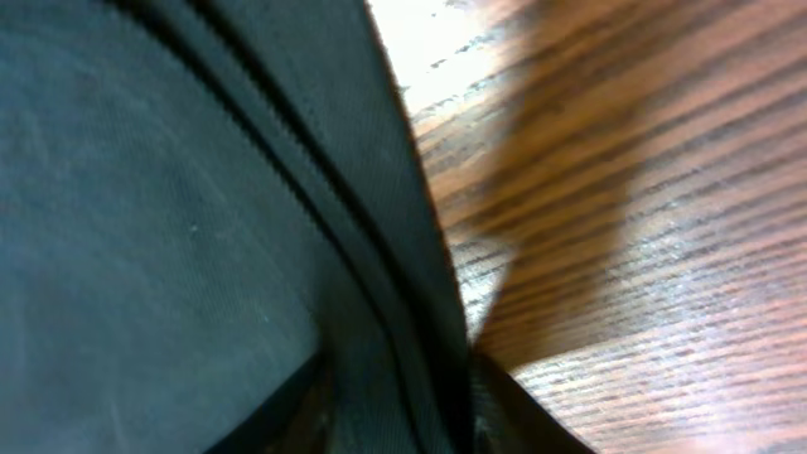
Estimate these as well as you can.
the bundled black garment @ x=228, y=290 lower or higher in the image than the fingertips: higher
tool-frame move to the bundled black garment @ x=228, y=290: left 3.9 cm / up 1.9 cm / forward 0.7 cm
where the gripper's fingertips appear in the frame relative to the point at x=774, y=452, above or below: above
